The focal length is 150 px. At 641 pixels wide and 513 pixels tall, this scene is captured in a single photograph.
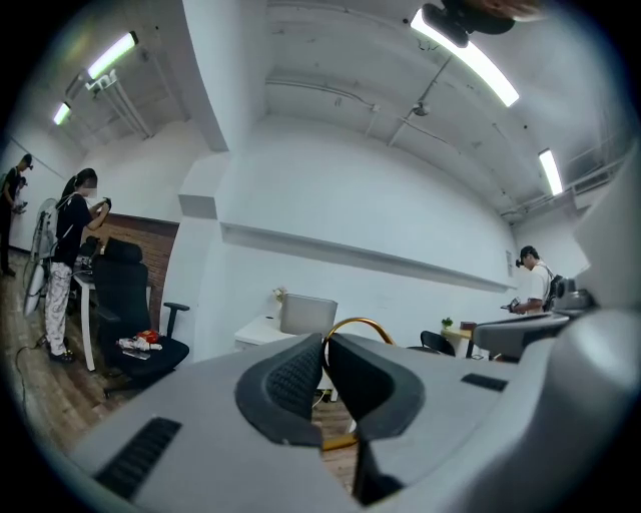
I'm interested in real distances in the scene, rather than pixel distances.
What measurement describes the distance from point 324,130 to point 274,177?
992 millimetres

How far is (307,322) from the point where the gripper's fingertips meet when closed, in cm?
86.3

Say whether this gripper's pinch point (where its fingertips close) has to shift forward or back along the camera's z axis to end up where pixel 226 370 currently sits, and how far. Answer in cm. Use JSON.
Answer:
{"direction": "back", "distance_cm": 5.1}

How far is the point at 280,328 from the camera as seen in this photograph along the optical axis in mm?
886

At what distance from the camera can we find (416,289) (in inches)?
60.20

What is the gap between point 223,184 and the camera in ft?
3.61

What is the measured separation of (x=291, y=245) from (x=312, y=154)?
1.03m

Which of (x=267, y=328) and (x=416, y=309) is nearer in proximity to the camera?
(x=267, y=328)

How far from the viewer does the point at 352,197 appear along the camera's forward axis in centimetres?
143.0

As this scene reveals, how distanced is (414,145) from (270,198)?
2070 mm

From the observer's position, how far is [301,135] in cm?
151.1

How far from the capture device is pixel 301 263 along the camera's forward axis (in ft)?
4.53

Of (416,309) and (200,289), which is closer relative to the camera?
(200,289)

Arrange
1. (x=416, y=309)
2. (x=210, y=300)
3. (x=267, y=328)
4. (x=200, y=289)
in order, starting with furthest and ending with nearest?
(x=416, y=309)
(x=210, y=300)
(x=200, y=289)
(x=267, y=328)

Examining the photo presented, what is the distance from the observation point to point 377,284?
146.1 centimetres

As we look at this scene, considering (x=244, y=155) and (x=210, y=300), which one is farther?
(x=244, y=155)

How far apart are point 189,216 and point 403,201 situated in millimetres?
2191

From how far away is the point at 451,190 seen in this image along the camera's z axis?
180.7cm

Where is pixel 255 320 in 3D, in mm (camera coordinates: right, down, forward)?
(-493, 477, 1032)

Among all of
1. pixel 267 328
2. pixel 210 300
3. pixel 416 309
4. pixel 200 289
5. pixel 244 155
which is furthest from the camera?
pixel 416 309

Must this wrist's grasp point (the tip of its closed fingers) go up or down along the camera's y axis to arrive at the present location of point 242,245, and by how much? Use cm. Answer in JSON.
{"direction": "up", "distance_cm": 15.3}

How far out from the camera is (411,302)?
148.9 cm

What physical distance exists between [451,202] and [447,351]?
1.96 metres

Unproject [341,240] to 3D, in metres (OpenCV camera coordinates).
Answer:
(0.170, -0.138, 1.316)

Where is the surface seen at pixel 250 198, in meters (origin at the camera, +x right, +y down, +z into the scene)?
(-0.646, -0.528, 1.256)

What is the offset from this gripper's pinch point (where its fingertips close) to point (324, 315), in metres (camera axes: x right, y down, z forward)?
(0.006, 0.313, 0.797)

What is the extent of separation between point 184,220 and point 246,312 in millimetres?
1018
